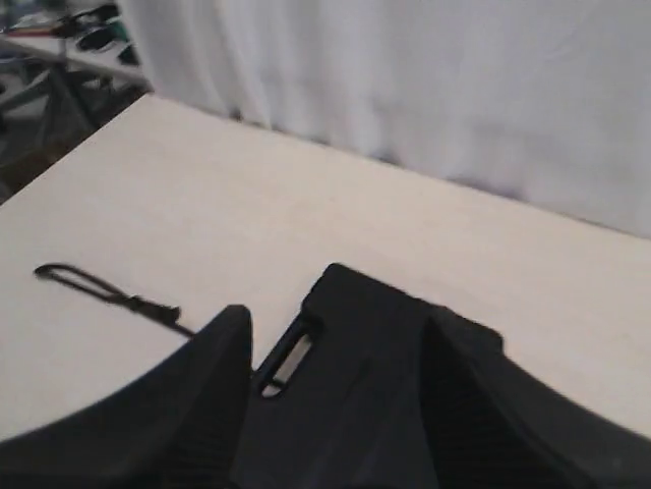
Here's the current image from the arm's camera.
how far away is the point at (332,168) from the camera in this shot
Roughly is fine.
80 centimeters.
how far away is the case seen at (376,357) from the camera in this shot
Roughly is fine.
51 centimeters.
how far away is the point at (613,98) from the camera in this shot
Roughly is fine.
56 centimeters.
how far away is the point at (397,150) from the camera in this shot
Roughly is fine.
76 centimeters.
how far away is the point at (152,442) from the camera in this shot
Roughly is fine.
6 centimeters.
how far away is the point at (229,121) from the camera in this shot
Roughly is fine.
89 centimeters.
